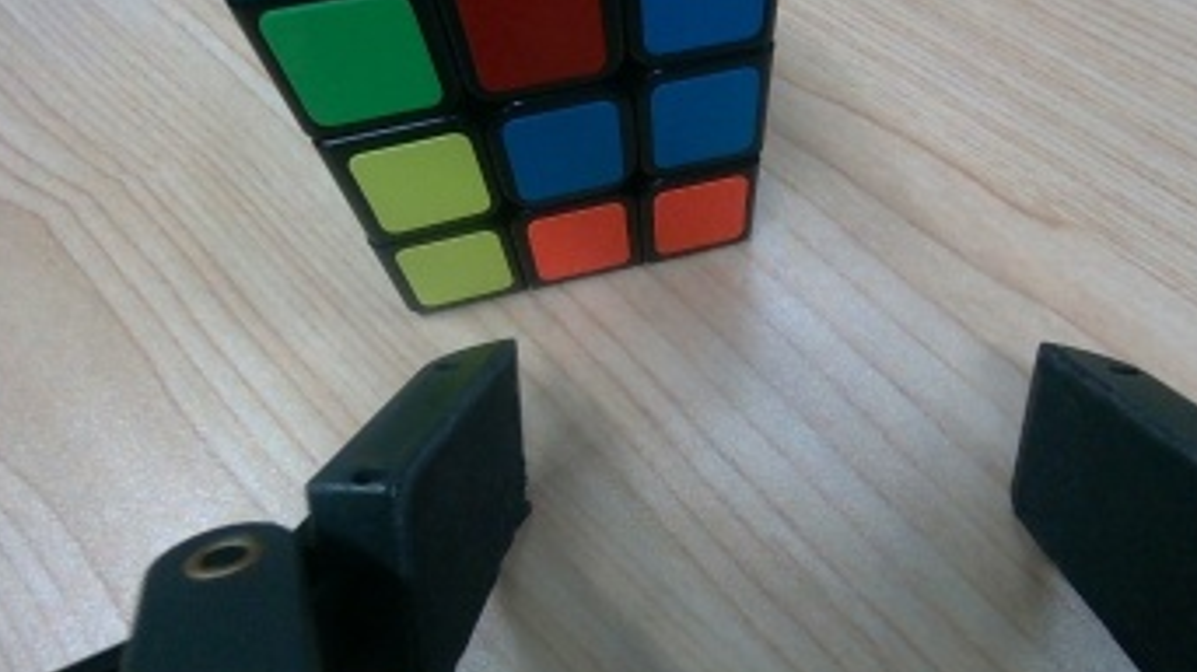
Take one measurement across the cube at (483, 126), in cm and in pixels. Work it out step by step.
Actual span ≈ 5.4 cm
Opposite edges: (302, 126), (761, 126)
Span in pixels = 761 - 302 = 459 px
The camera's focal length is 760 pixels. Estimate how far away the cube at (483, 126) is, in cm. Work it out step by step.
Depth = focal length × actual span / span in pixels = 760 × 5.4 / 459 = 8.9 cm
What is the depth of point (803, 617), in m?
0.10
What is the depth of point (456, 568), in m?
0.07
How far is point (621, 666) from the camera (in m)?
0.09
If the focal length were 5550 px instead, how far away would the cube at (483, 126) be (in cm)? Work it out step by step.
Depth = focal length × actual span / span in pixels = 5550 × 5.4 / 459 = 65.3 cm
